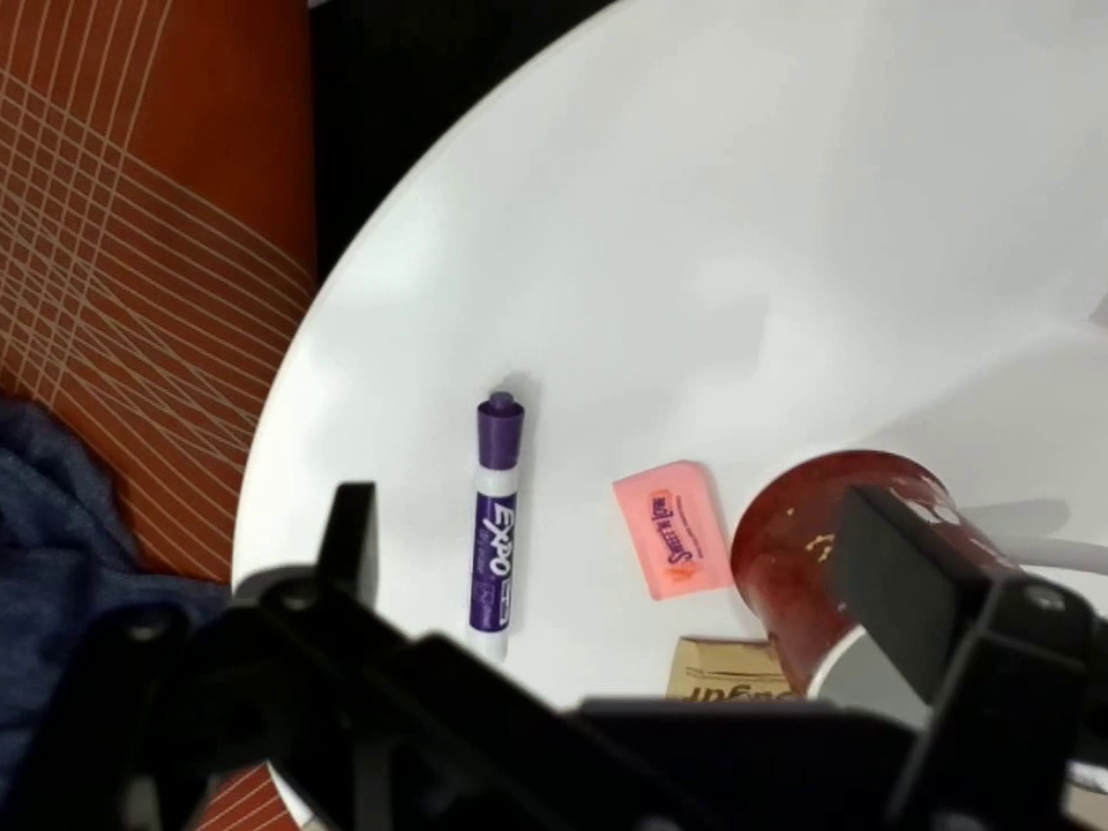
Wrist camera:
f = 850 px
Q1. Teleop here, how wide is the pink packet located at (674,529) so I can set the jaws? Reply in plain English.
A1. Close to 0.036 metres.

